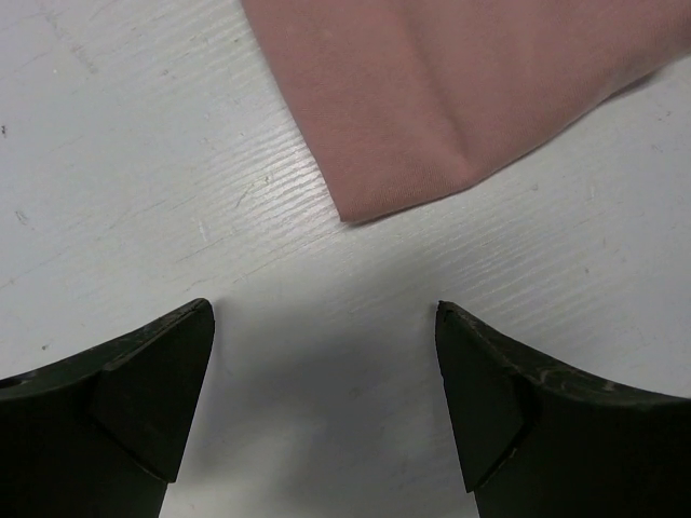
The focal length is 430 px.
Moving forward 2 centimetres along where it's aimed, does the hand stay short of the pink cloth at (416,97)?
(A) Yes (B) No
(A)
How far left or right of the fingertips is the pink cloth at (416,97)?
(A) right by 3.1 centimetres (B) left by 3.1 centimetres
(A)
